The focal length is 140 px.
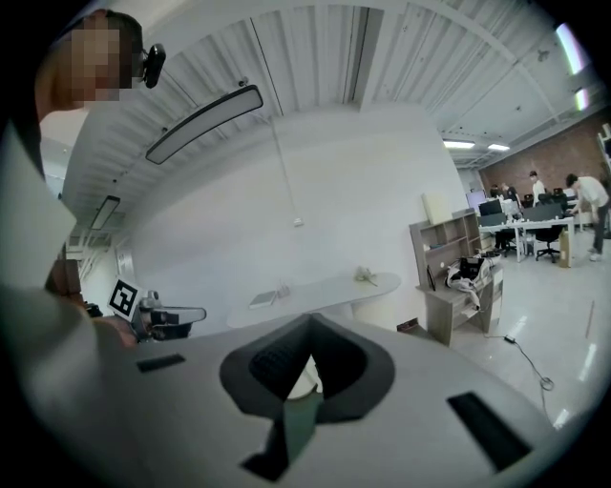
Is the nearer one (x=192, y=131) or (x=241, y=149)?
(x=192, y=131)

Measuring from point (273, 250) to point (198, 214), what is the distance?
105.5cm

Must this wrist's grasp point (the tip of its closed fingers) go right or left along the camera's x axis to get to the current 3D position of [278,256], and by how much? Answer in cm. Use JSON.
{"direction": "left", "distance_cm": 27.6}

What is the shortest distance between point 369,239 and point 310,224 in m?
0.574

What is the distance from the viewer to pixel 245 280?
1.377 meters

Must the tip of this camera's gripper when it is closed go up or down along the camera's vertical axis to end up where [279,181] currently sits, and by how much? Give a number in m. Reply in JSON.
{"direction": "up", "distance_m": 0.664}

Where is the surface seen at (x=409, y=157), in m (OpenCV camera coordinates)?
(1.123, -0.940, 1.278)

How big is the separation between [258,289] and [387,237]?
135.7 centimetres

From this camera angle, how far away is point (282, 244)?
1.354m

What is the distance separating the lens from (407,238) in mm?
1263

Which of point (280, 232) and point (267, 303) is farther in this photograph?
point (280, 232)

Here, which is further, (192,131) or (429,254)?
(429,254)

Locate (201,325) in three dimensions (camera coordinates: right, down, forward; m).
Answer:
(-1.332, 1.051, 1.423)

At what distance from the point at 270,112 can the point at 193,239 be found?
1.755 meters

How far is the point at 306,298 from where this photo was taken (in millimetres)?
945

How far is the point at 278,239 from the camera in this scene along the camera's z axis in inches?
53.51

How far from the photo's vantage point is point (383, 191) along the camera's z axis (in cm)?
129.3

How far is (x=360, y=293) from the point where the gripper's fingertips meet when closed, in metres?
0.809

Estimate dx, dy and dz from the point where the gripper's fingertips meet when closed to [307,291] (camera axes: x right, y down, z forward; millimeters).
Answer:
(6, 338, 1006)

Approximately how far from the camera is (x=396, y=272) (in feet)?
4.140

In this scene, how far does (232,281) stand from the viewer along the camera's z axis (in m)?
1.391

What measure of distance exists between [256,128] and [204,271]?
1.802m

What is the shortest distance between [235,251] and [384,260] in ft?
4.860

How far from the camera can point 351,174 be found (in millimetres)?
1321

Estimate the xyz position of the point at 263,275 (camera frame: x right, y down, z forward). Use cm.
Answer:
(-44.2, 33.4, 136.3)
